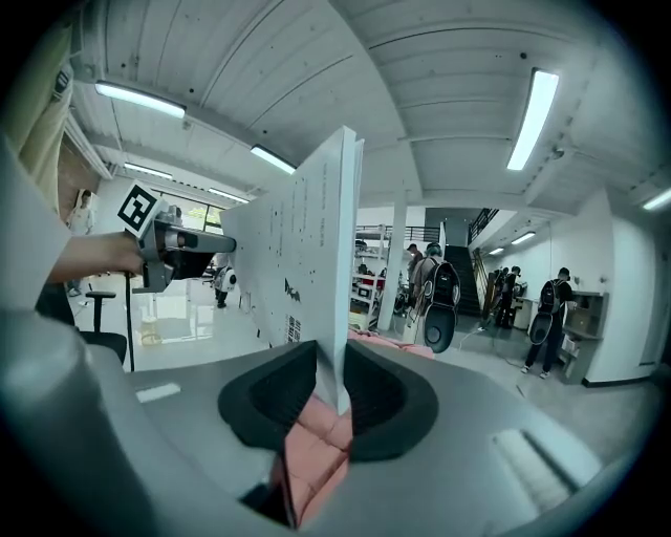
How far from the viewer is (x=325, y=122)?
5.032 ft

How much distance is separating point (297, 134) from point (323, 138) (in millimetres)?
367

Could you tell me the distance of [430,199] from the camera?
2.645 metres

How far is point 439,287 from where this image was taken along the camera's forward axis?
134.6 cm

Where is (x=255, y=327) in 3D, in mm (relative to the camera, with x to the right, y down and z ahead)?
(-1182, 923, 2148)

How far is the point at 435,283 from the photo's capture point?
53.03 inches

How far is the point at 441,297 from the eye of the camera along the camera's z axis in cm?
133.8

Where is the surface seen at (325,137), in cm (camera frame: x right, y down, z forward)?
(-12.0, -173.5, 180.9)

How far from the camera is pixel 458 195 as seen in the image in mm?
2333

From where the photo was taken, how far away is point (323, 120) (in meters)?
1.503

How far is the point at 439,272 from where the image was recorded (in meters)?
1.369

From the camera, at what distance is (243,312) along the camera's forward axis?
2617 millimetres

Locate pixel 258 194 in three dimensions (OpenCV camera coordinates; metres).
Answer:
(-2.075, -1.955, 3.893)
